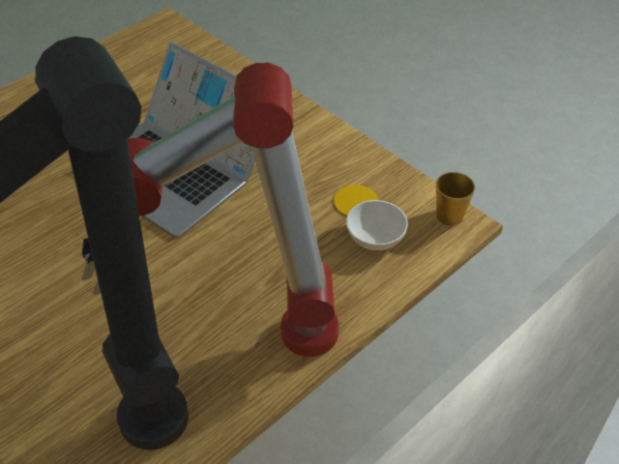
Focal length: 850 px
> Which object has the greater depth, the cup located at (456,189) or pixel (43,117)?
The cup located at (456,189)
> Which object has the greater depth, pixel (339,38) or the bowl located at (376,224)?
Pixel (339,38)
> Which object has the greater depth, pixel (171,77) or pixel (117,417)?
Pixel (171,77)
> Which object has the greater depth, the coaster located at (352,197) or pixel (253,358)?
The coaster located at (352,197)
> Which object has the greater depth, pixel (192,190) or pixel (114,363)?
Pixel (192,190)
